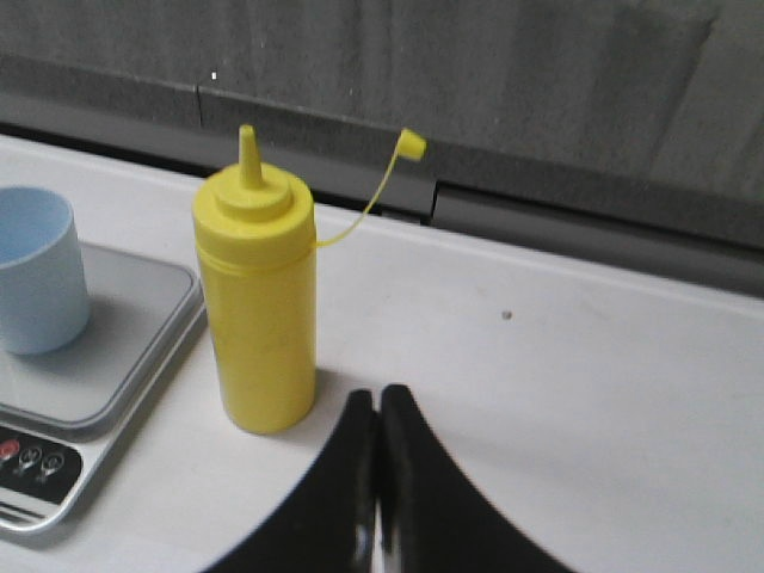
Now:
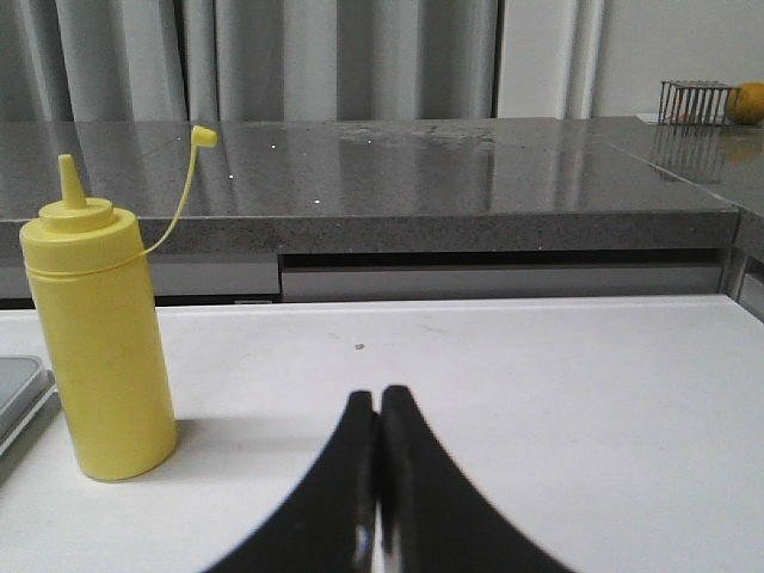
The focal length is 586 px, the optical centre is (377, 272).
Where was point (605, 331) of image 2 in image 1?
out of view
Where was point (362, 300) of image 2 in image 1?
[518, 242]
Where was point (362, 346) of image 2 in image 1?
[510, 315]
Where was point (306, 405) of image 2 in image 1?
[442, 383]
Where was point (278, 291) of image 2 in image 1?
[429, 212]
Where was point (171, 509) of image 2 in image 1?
hidden
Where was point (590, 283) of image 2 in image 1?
out of view
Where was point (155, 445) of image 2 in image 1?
[294, 406]
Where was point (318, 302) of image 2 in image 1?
[469, 234]
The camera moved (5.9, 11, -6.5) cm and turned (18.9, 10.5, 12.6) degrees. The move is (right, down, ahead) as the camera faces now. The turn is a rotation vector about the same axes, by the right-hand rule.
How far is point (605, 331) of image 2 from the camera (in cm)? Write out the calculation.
Same point in image 1: out of view, so can't triangulate
Estimated depth ≈ 54.9 cm
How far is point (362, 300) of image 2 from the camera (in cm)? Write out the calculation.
Same point in image 1: (518, 242)
Lens distortion: small
Corrected for the turn = (518, 242) rotated by (-18.9, -10.5, -12.6) degrees = (422, 418)
Disparity in y = 418 - 300 = 118 px
Pixels from centre = 418 - 272 = 146 px
Depth = (focal length × move down - pixels from centre × move ahead) / disparity = (586 × 11 - 146 × (-6.5)) / 118 = (6446 - (-949)) / 118 = 7395 / 118 = 62.7 cm
